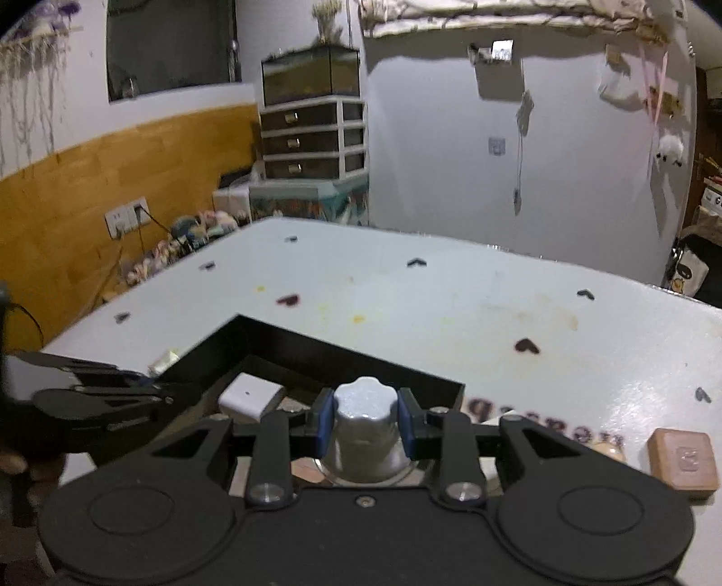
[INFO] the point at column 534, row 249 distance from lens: 102.5 centimeters
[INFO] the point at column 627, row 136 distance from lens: 67.7 centimeters
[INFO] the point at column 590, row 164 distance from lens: 79.5 centimeters
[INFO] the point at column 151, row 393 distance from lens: 18.1 centimeters
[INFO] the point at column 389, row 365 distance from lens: 21.8 centimeters
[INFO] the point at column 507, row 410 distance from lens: 25.9 centimeters
